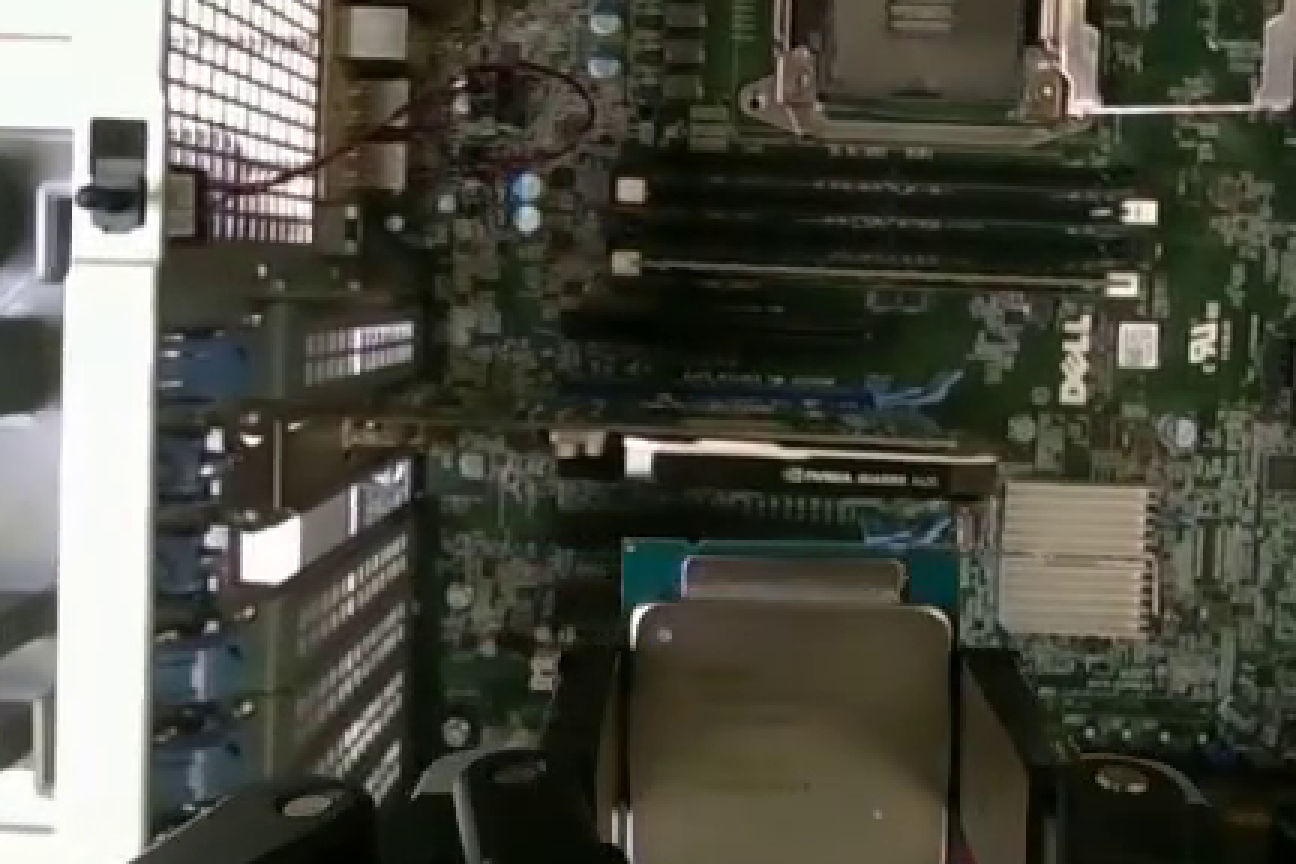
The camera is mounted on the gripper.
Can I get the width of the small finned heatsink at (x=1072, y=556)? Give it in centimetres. 4.5
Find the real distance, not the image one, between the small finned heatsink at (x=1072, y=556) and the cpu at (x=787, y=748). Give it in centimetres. 21.3
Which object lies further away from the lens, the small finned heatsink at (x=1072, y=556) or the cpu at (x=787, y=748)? small finned heatsink
